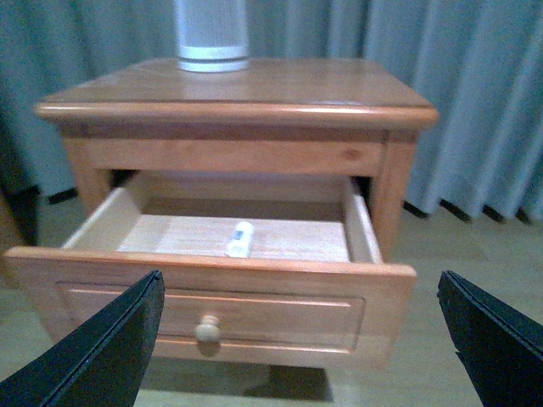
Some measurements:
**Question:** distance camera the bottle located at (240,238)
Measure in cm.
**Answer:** 47.6 centimetres

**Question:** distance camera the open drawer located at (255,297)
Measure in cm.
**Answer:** 30.2 centimetres

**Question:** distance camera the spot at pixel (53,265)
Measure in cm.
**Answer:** 29.7 centimetres

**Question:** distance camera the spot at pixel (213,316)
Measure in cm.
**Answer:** 31.9 centimetres

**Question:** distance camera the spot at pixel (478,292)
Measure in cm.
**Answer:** 8.7 centimetres

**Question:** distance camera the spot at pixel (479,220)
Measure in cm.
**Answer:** 107.5 centimetres

